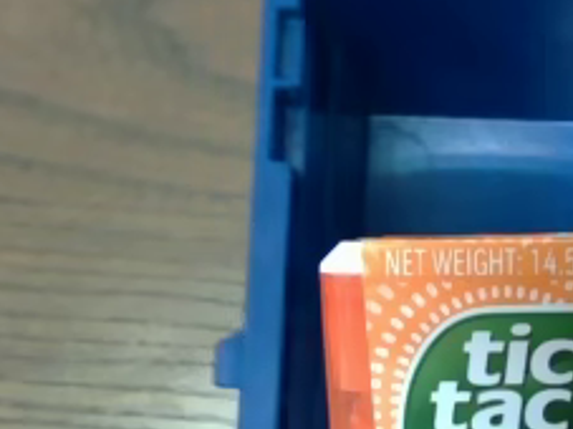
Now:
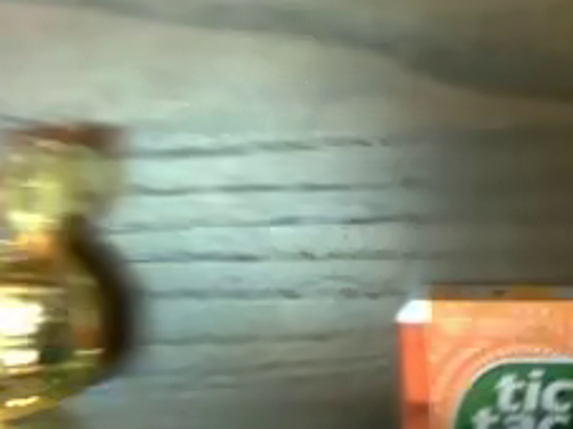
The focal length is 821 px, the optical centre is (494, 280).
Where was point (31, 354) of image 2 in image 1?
out of view
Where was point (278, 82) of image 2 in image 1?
out of view
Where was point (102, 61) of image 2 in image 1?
out of view
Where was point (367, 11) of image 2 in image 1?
out of view
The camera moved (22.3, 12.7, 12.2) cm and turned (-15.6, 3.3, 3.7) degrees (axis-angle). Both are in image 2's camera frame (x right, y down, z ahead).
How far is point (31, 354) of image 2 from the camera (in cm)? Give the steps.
Same point in image 1: out of view, so can't triangulate
Estimated depth ~ 12.3 cm
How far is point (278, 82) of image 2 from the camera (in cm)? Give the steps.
Same point in image 1: out of view, so can't triangulate
Estimated depth ~ 13.2 cm
